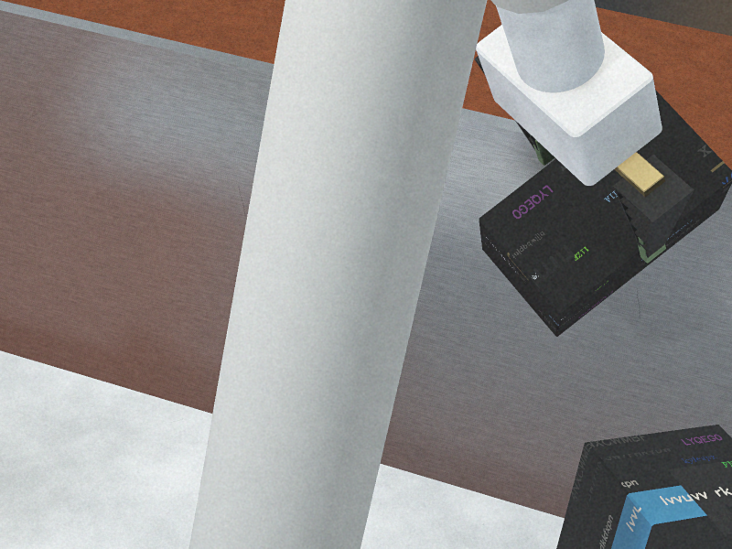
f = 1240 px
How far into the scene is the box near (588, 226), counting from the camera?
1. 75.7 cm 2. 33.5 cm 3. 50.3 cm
1
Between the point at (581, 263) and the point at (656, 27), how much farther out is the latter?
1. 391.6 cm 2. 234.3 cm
1
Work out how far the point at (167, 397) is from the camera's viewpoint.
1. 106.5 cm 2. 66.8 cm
1
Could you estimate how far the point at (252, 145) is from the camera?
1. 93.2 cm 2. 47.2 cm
1
